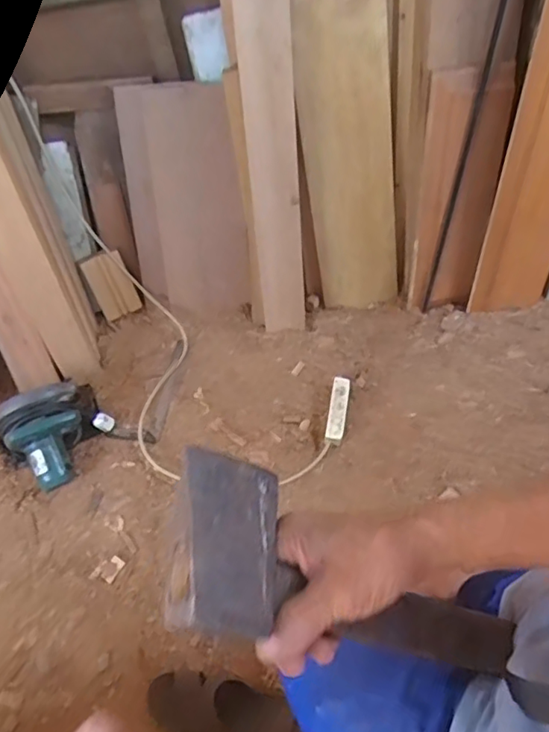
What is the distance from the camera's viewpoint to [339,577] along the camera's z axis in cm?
36.0

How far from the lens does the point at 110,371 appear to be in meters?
1.478

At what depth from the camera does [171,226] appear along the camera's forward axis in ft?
4.729

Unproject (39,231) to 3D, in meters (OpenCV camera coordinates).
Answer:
(-0.501, -0.287, 1.233)

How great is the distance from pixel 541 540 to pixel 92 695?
1.133 metres

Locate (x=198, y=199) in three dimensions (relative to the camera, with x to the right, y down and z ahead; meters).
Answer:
(-0.181, -0.395, 1.368)

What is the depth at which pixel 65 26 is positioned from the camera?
1232 mm

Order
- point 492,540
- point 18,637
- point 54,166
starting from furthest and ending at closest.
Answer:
point 54,166
point 18,637
point 492,540

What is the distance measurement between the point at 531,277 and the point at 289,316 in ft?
2.062

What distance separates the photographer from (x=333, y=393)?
137.8 cm

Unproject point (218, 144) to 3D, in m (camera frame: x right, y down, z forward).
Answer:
(-0.124, -0.489, 1.273)

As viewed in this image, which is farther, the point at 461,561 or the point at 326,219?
the point at 326,219

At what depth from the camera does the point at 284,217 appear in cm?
129.4

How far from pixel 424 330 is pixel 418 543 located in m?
1.184

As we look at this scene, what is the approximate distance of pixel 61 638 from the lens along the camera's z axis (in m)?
1.216

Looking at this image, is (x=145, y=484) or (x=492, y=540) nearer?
(x=492, y=540)

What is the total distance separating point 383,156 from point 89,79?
0.693m

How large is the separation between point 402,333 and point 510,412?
324 mm

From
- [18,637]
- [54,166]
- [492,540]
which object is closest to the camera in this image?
[492,540]

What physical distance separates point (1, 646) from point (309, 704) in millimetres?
921

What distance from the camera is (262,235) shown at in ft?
4.451

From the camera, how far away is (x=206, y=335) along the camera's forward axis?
153.9 centimetres

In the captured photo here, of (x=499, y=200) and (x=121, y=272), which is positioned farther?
(x=121, y=272)
